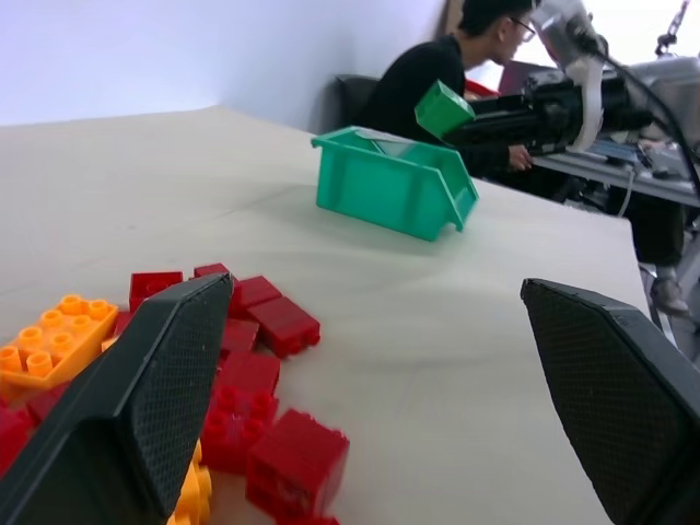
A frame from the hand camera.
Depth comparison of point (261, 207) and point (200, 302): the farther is point (261, 207).
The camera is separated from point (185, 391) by 7 centimeters.
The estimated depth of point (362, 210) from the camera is 46 centimeters.
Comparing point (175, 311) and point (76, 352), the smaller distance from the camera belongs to point (175, 311).
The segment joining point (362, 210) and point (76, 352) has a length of 31 centimeters.
